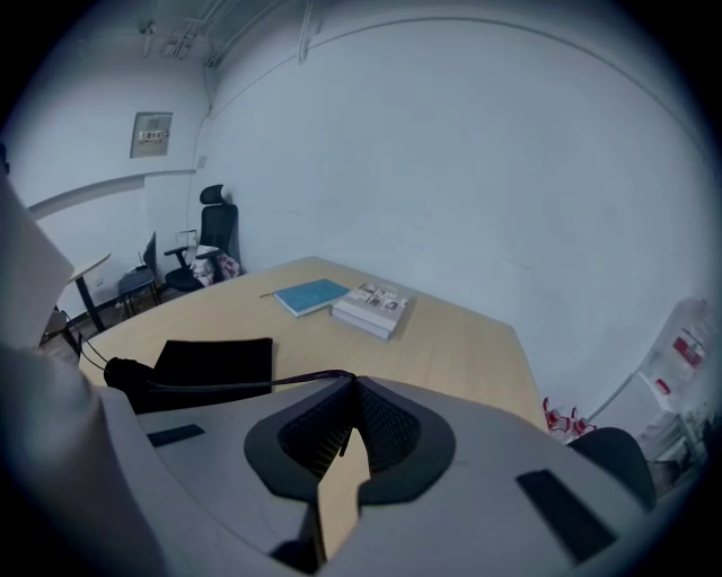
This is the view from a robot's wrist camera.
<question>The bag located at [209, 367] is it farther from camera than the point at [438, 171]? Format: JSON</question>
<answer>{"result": false}</answer>
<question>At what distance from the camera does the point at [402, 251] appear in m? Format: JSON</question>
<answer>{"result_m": 0.71}</answer>
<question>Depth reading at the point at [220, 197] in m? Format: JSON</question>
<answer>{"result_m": 1.14}</answer>
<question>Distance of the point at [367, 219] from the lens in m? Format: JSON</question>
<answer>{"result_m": 0.72}</answer>
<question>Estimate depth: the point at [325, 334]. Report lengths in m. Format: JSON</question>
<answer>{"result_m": 0.33}</answer>
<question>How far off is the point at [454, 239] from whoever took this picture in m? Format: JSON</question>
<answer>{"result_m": 0.58}</answer>
